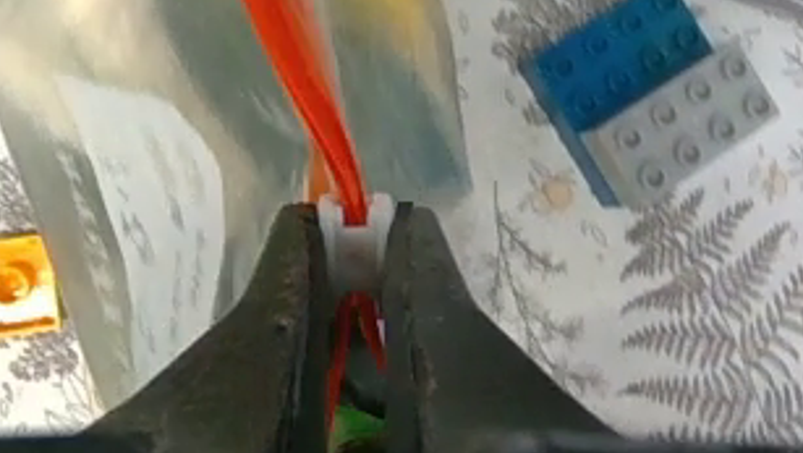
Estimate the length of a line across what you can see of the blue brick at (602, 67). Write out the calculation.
Real size ≈ 6.7 cm
Endpoints: (543, 105), (690, 13)
Size in pixels = √((690 − 543)² + (105 − 13)²) = 173 px
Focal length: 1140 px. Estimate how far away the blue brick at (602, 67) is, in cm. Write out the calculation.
Depth = focal length × real size ÷ size in pixels = 1140 × 6.7 ÷ 173 = 44.2 cm
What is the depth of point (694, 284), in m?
0.435
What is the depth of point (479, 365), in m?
0.089
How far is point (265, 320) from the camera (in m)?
0.099
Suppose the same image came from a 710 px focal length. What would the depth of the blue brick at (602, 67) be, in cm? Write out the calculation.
Depth = focal length × real size ÷ size in pixels = 710 × 6.7 ÷ 173 = 27.5 cm
